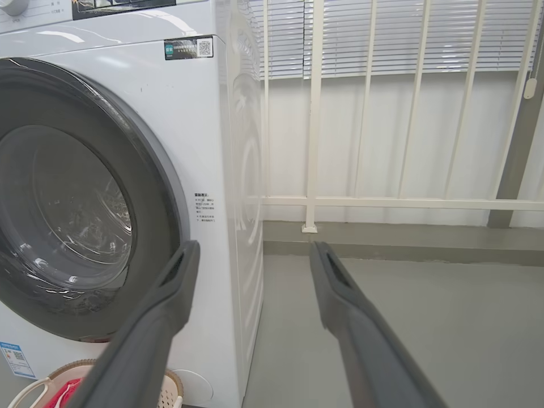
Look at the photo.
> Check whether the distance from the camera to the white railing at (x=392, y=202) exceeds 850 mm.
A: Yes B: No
A
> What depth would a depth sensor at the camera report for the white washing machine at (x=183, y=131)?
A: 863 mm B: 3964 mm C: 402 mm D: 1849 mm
C
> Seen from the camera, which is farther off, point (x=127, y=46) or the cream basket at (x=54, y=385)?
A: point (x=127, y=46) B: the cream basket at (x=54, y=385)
B
